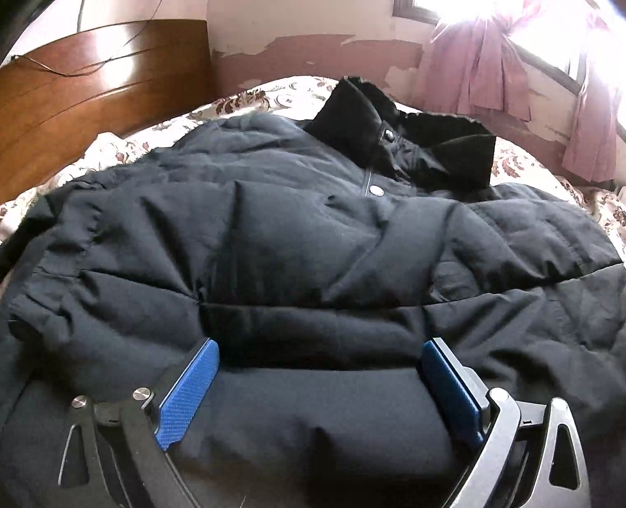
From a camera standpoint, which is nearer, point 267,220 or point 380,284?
point 380,284

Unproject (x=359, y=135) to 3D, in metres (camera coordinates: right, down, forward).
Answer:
(0.052, -0.137, 0.269)

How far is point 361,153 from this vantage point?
10.56 inches

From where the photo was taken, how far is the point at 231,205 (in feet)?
0.510

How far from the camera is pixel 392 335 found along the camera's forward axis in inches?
4.26

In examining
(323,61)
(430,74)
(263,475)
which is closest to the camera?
(263,475)

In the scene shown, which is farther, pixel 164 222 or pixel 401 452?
pixel 164 222

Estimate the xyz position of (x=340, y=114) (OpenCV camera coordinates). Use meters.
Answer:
(0.032, -0.171, 0.275)

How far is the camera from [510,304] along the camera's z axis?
0.111m

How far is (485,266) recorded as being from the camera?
0.137 m

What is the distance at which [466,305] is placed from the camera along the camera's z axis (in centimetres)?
11.6

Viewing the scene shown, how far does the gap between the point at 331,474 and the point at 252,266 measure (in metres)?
0.100

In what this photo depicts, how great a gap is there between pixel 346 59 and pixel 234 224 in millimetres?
1190

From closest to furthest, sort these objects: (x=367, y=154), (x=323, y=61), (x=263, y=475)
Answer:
1. (x=263, y=475)
2. (x=367, y=154)
3. (x=323, y=61)

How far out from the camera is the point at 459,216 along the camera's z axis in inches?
6.49

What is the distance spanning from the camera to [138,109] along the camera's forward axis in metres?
0.744

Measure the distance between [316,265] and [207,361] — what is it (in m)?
0.070

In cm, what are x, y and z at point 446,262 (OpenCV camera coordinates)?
(8.1, 0.4, 14.1)

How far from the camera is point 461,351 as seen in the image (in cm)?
10.1

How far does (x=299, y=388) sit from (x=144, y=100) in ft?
3.947

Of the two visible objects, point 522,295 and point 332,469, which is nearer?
point 332,469

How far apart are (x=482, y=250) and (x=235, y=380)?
16.5cm

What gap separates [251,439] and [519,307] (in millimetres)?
150
